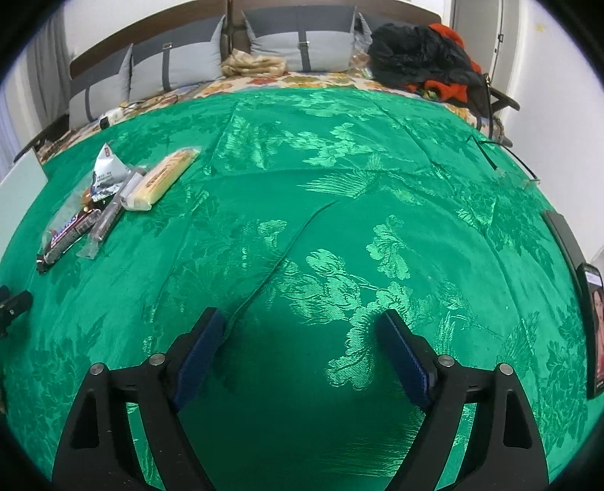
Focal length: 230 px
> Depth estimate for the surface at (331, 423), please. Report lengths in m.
Estimated at 0.087 m.
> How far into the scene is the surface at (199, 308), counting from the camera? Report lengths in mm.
It's about 122 mm away.
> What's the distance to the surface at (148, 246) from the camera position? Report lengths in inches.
About 5.9 in.
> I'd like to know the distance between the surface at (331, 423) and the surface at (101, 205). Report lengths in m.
Estimated: 0.257 m.
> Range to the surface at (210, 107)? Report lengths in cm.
Its depth is about 34.7 cm.
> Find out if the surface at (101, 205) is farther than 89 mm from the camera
yes
